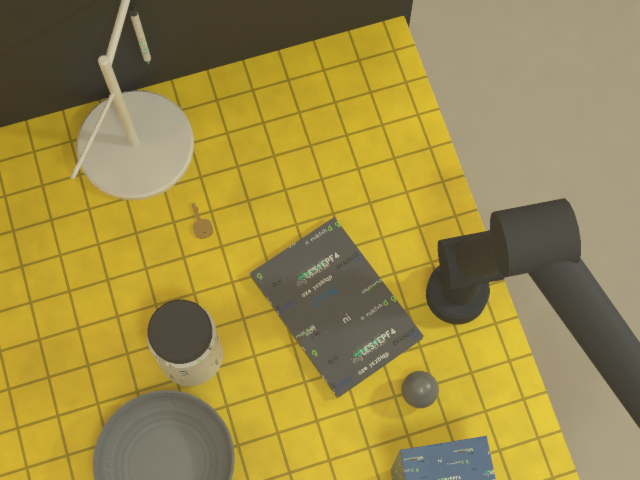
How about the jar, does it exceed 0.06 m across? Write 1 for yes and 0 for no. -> 1
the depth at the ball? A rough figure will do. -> Close to 1.4 m.
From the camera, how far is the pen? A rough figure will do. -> 1.4 m.
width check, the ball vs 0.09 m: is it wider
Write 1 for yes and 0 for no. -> 0
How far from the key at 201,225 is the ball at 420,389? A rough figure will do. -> Around 0.4 m.
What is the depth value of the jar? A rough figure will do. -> Around 1.3 m.
